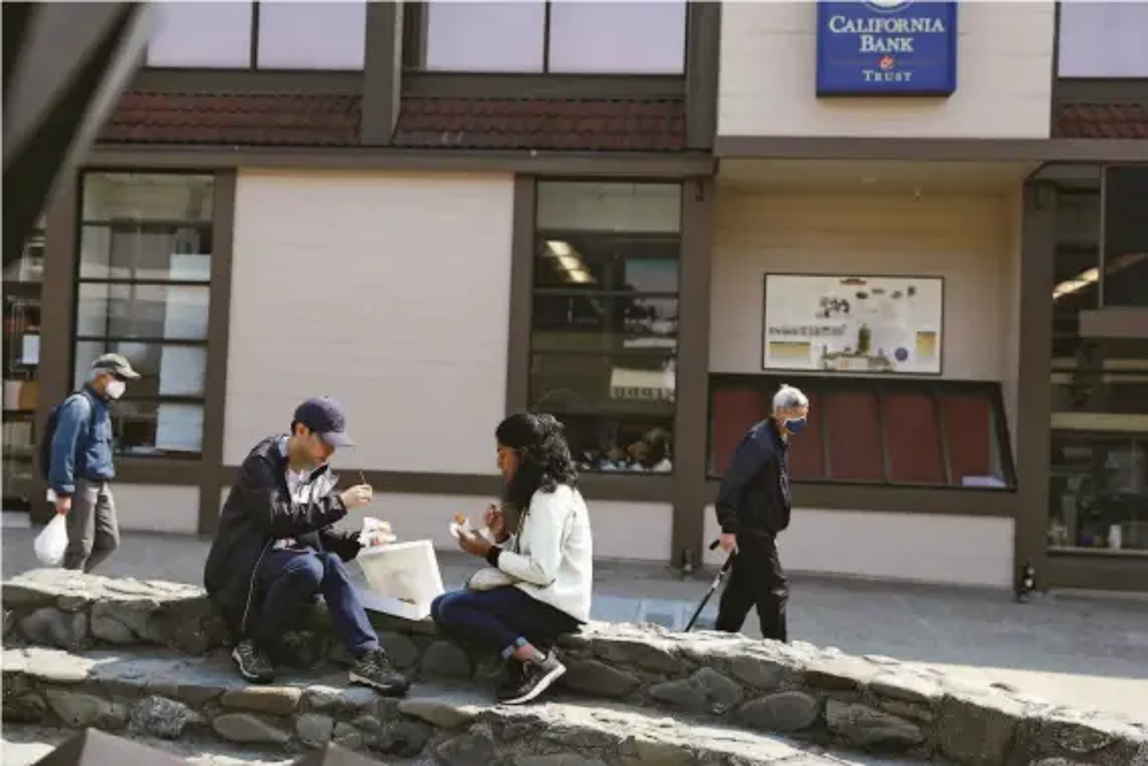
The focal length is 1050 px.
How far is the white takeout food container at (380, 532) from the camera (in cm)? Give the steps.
Edges: (358, 538), (396, 538)
Actual size ≈ 19.6 cm
Size in pixels = 396 - 358 = 38 px
Distance = focal length · actual size / size in pixels = 1050 · 19.6 / 38 = 541.6 cm
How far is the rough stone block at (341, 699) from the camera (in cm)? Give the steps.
Edges: (303, 695), (376, 700)
Actual size ≈ 35.0 cm
Size in pixels = √((376 - 303)² + (700 - 695)²) = 73 px
Distance = focal length · actual size / size in pixels = 1050 · 35.0 / 73 = 503.4 cm
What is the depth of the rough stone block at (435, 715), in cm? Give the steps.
Edges: (398, 704), (475, 720)
Actual size ≈ 36.9 cm
Size in pixels = √((475 - 398)² + (720 - 704)²) = 79 px
Distance = focal length · actual size / size in pixels = 1050 · 36.9 / 79 = 490.4 cm
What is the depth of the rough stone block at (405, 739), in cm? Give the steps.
Edges: (373, 738), (429, 738)
Actual size ≈ 26.6 cm
Size in pixels = 429 - 373 = 56 px
Distance = focal length · actual size / size in pixels = 1050 · 26.6 / 56 = 498.8 cm
